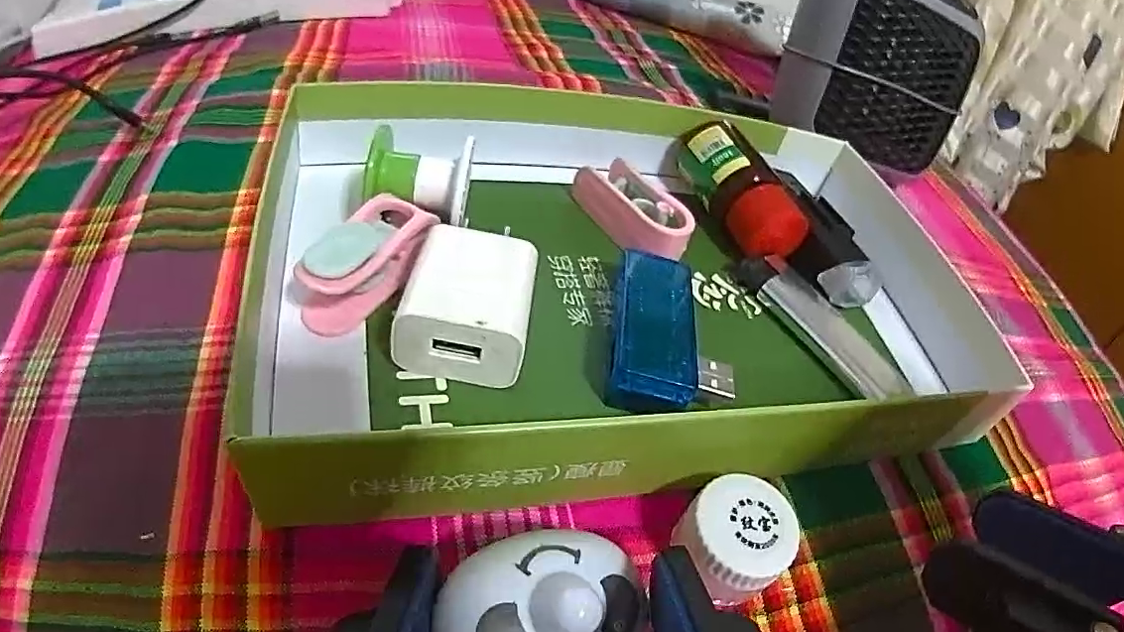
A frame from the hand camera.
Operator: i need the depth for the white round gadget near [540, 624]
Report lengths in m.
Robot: 0.103 metres
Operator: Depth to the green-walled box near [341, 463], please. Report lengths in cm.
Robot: 10.8 centimetres
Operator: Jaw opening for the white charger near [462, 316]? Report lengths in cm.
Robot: 3.1 centimetres
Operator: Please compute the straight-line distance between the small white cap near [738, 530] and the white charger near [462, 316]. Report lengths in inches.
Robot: 3.1 inches
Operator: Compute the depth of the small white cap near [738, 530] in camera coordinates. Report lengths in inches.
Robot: 5.0 inches
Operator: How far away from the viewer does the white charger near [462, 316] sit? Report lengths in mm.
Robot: 143 millimetres
